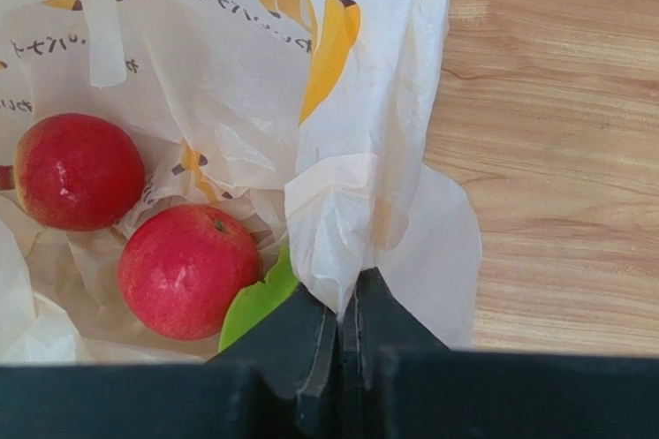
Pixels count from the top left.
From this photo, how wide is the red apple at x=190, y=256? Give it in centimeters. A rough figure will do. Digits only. 7
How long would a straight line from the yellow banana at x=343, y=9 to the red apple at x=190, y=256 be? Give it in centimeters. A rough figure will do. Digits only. 21
